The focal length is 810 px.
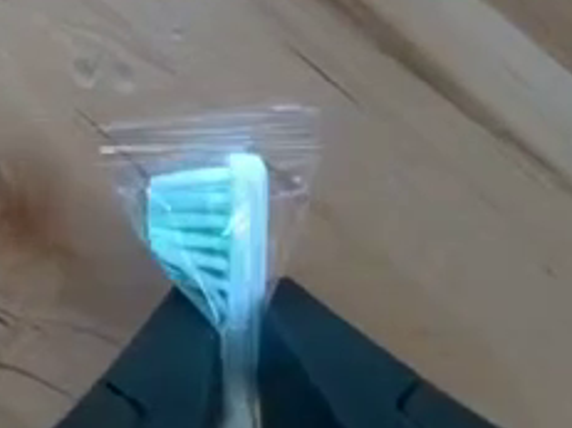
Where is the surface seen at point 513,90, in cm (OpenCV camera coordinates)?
(2.9, -1.6, 10.7)

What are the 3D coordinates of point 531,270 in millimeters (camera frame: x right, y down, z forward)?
(32, 7, 112)

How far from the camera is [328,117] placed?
10.8cm

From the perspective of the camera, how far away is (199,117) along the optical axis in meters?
0.108

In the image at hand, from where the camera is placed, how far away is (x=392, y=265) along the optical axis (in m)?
0.112

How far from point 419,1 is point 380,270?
36 millimetres

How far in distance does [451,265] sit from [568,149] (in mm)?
21

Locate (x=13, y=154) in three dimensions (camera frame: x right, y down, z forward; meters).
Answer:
(-0.039, -0.008, 0.110)

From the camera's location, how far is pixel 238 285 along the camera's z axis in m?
0.102

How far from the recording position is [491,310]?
0.113m

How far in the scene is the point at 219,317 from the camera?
0.306 ft

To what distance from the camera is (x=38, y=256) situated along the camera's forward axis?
0.113 metres

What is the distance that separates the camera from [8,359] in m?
0.116

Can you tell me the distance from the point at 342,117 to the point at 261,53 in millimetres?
14

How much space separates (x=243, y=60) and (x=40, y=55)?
0.093ft

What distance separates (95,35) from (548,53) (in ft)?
0.193

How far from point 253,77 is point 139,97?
0.052 ft

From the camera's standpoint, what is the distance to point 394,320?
0.372 feet
